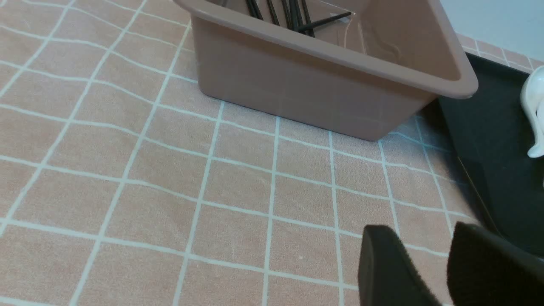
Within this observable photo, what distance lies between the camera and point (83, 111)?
266 millimetres

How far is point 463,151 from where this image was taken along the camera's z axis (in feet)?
1.20

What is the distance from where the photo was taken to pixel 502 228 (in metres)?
0.33

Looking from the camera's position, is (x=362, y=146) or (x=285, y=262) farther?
(x=362, y=146)

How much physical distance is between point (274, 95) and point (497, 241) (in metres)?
0.23

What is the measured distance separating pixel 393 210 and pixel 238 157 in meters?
0.13

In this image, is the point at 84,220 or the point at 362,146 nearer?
the point at 84,220

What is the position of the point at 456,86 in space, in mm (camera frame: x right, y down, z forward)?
(130, -51, 275)

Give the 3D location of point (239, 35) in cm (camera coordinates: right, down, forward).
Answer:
(-2.3, -8.2, 25.6)

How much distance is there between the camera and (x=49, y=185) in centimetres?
22.4

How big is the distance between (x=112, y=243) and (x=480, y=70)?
0.48 meters

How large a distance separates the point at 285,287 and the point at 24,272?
13.9 cm

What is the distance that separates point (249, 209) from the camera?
26.2 centimetres

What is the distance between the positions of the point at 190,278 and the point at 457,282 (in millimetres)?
149

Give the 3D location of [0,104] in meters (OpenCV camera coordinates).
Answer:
(-0.174, -0.034, 0.246)

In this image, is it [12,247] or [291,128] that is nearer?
[12,247]

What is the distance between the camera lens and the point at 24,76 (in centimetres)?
26.7

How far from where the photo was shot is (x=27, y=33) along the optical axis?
0.29 meters

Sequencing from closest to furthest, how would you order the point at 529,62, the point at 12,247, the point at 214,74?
the point at 12,247 < the point at 214,74 < the point at 529,62

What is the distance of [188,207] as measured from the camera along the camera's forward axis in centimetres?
24.7

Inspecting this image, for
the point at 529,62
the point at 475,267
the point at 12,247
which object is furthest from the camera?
the point at 529,62

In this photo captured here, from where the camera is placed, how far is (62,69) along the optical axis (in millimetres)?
283

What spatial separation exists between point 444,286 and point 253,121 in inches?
7.53
